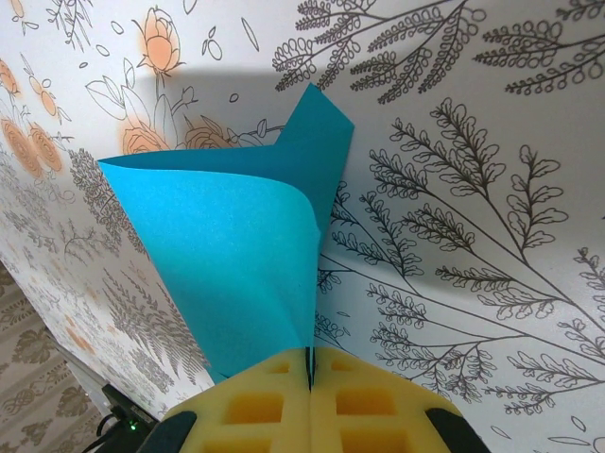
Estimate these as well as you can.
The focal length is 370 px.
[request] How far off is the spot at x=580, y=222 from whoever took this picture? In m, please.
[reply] 0.070 m.
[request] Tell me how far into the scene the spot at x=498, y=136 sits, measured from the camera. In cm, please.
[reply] 7.2 cm.
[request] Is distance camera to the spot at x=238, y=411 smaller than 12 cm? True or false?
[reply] True.
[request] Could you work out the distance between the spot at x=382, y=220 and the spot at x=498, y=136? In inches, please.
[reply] 1.4 in.
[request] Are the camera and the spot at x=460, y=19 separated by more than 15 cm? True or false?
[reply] False.
